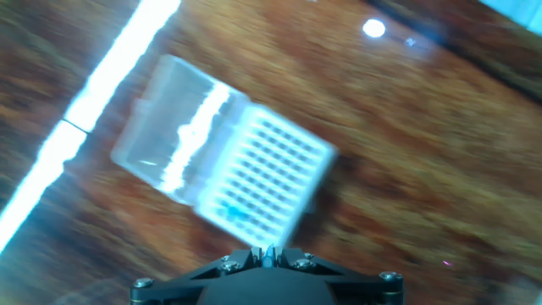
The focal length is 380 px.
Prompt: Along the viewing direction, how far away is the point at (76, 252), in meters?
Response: 0.415m

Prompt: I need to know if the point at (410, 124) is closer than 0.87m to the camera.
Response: yes

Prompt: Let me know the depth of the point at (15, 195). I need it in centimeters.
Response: 41.7cm

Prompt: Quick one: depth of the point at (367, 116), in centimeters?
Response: 40.2cm

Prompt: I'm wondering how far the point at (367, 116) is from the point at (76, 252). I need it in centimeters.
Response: 34.5cm

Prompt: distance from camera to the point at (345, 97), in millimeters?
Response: 403mm

